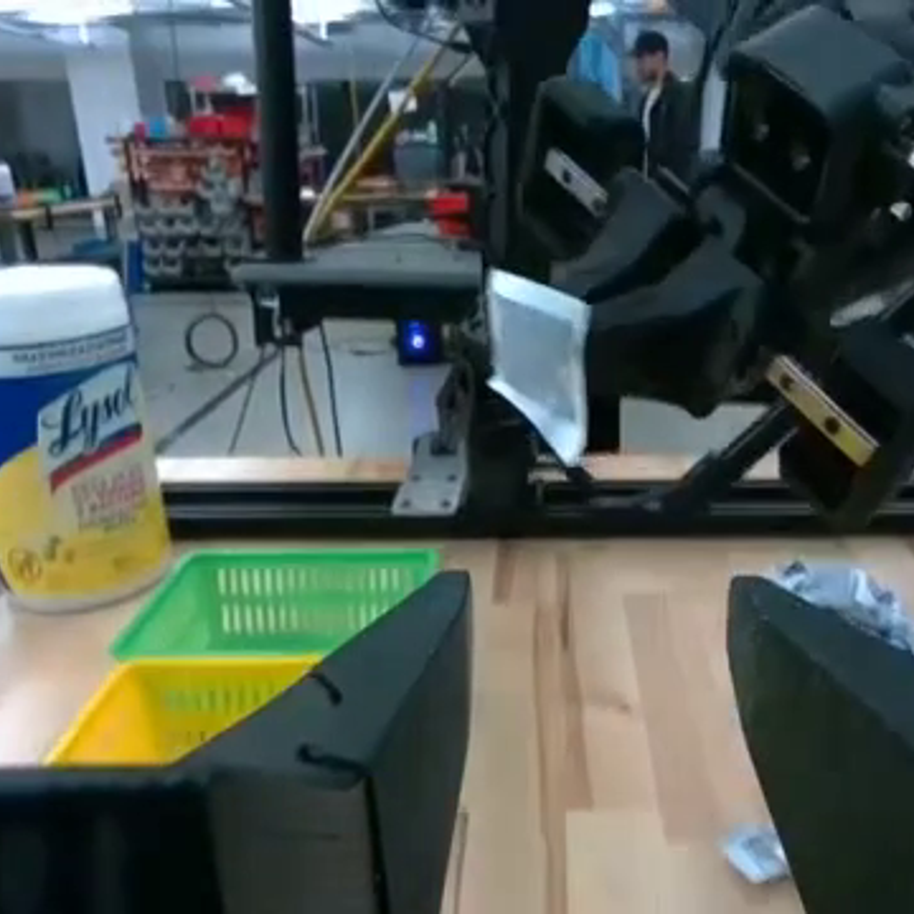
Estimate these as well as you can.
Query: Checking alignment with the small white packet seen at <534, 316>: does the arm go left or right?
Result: Left.
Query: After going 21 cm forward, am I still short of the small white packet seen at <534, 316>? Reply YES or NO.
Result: NO.
